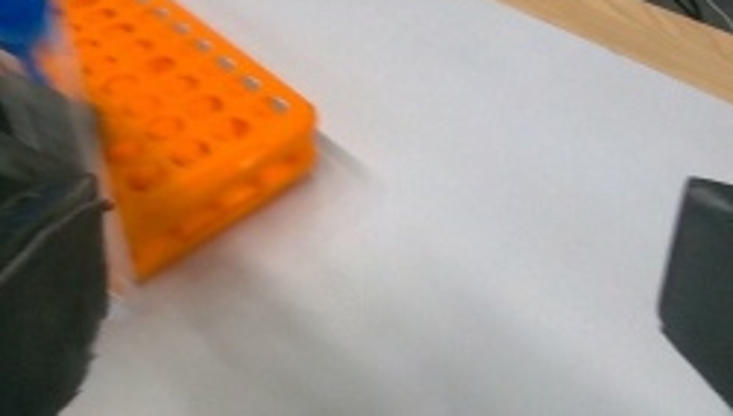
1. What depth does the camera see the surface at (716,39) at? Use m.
0.437 metres
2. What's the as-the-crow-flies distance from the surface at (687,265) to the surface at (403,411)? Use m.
0.184 metres
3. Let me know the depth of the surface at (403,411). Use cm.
25.4 centimetres
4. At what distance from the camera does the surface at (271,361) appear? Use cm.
26.7 centimetres
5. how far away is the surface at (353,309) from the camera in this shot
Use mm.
283 millimetres
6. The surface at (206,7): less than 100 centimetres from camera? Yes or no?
yes
